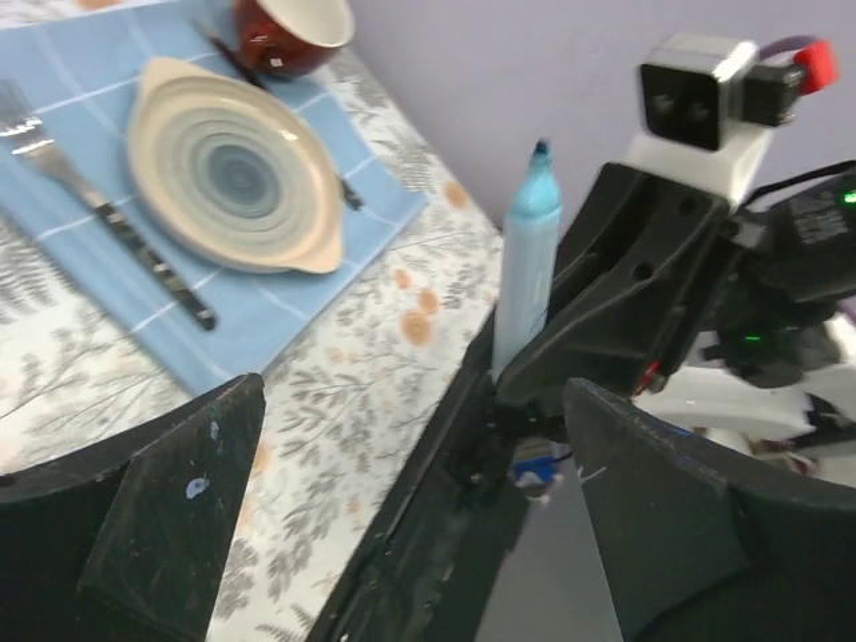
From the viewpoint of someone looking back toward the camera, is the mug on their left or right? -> right
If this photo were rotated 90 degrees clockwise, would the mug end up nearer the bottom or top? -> top
